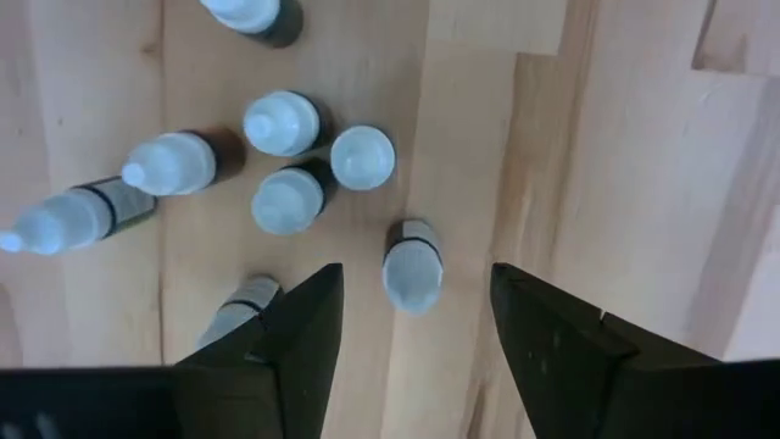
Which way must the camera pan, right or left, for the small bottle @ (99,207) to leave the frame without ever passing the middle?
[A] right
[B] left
[A]
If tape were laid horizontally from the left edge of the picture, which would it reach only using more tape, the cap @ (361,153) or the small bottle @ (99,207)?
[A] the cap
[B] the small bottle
[A]
